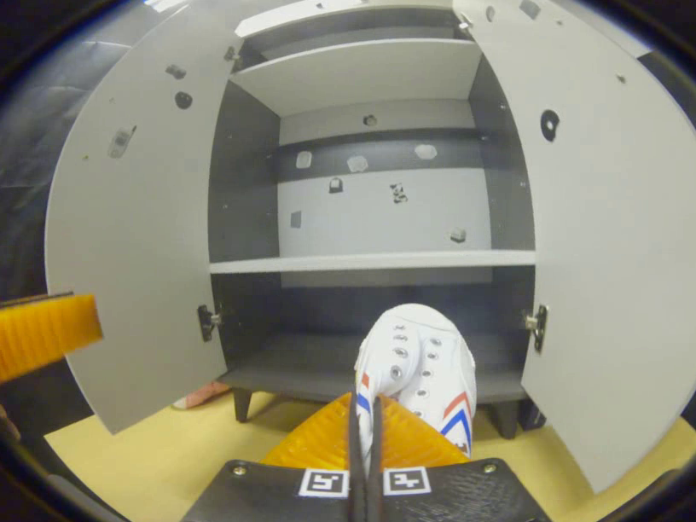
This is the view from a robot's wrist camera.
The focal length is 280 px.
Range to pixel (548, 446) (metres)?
0.222

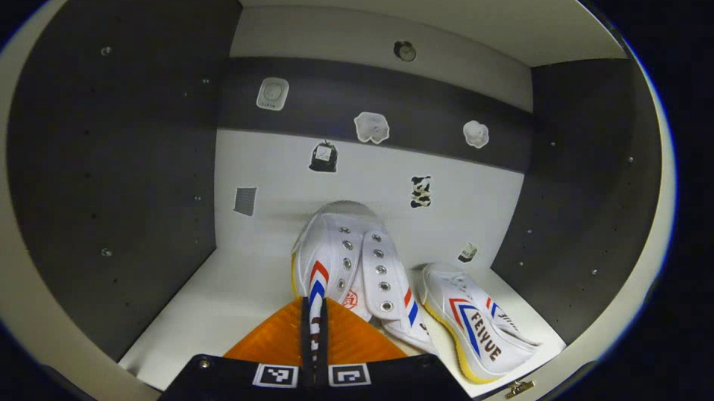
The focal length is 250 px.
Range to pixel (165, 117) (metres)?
0.144

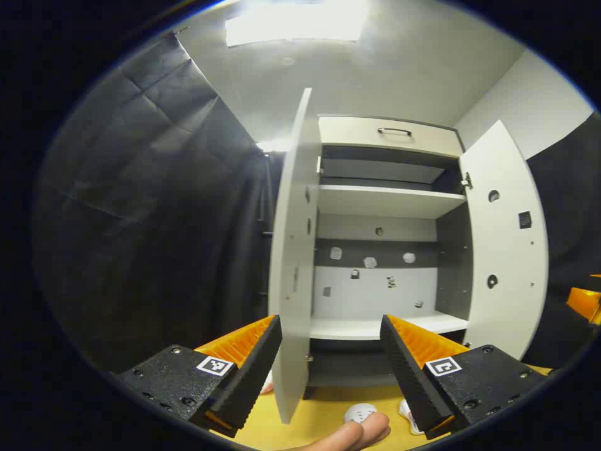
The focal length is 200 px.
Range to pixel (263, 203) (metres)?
1.133

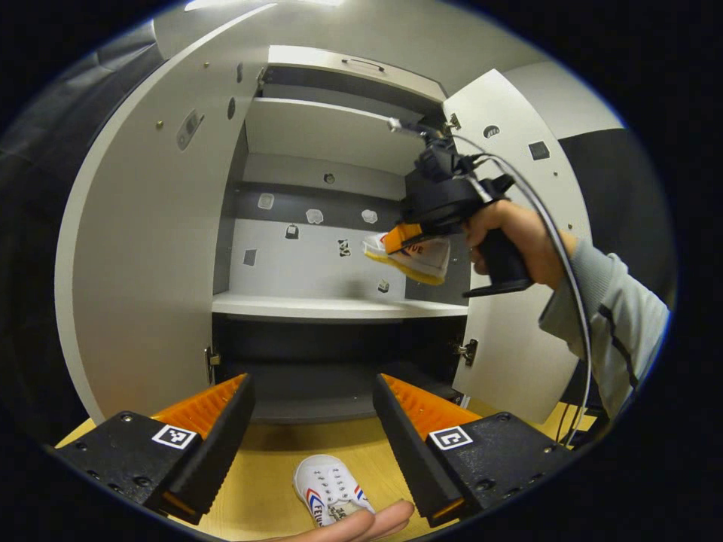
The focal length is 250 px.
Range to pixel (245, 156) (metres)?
0.486

